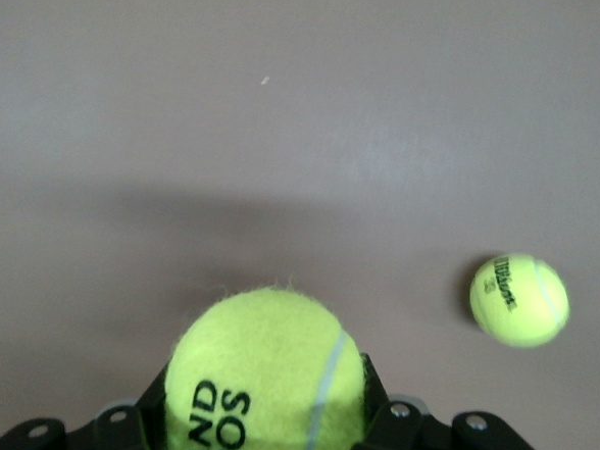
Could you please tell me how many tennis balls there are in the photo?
There are two tennis balls.
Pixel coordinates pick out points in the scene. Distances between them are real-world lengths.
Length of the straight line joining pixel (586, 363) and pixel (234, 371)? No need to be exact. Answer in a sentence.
The direct distance between pixel (586, 363) and pixel (234, 371) works out to 0.37 m.
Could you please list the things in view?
Tennis balls, black gripper fingers, grey surface
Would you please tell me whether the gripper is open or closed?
Closed around a ball
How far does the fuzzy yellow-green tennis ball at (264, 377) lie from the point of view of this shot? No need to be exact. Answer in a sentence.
In camera coordinates, the fuzzy yellow-green tennis ball at (264, 377) has a depth of 0.11 m.
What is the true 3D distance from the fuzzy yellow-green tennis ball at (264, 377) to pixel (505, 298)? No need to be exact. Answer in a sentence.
The segment joining the fuzzy yellow-green tennis ball at (264, 377) and pixel (505, 298) has a length of 0.25 m.
